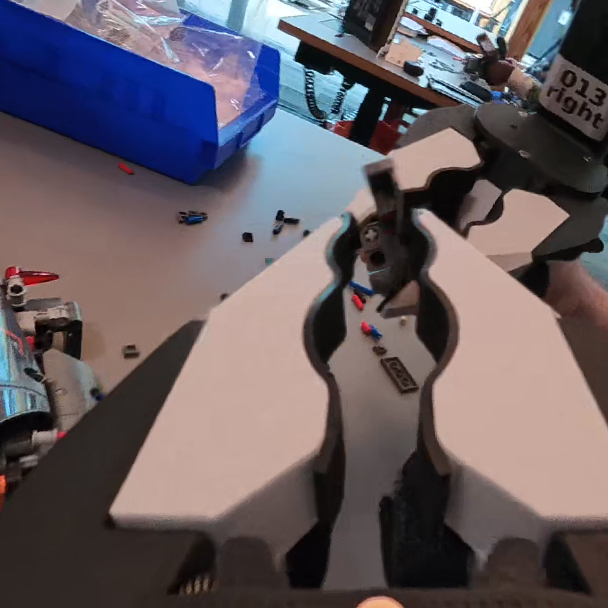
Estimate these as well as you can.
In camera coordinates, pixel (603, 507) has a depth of 0.060 m.
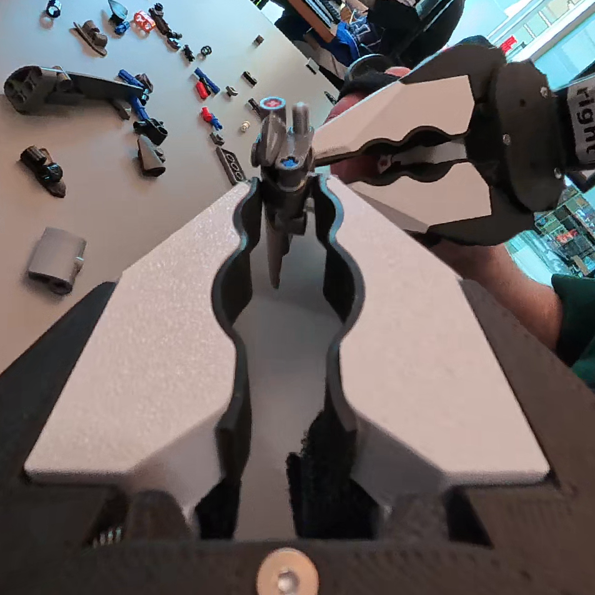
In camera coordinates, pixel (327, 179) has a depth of 0.125 m.
